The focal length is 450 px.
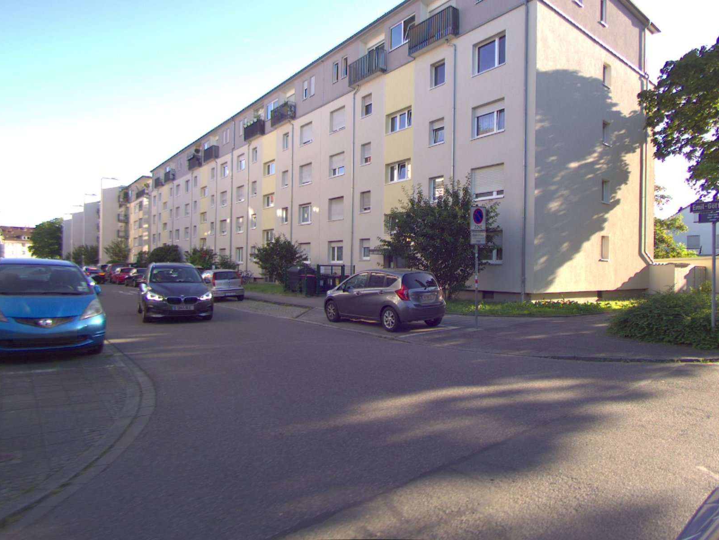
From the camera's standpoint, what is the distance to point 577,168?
64.0 feet

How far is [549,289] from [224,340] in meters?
13.9

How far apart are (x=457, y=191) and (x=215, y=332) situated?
1399cm

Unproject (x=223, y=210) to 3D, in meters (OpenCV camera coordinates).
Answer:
(-13.43, -5.65, 44.43)

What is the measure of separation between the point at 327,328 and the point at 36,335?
6.37 meters

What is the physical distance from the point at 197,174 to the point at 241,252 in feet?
48.1

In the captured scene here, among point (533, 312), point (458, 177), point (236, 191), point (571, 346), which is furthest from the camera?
point (236, 191)

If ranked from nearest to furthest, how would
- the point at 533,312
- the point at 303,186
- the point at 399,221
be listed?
the point at 533,312
the point at 399,221
the point at 303,186

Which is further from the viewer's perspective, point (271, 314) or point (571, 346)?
point (271, 314)

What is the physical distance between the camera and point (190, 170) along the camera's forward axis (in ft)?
173

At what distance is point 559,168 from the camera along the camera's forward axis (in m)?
18.6

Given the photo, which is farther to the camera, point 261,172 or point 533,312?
point 261,172

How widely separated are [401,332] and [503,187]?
11.0 meters

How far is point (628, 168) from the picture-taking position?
22785mm

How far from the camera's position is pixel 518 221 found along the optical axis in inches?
716

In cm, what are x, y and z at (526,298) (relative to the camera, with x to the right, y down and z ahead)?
(675, 112, 1786)

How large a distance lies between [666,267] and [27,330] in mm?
28243

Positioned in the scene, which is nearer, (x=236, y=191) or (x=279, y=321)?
(x=279, y=321)

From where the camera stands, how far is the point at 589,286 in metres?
20.4

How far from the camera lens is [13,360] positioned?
674cm

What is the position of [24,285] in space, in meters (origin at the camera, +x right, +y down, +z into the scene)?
(-6.10, 0.28, 8.33)

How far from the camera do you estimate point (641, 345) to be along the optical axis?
350 inches

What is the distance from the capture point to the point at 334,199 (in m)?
29.3
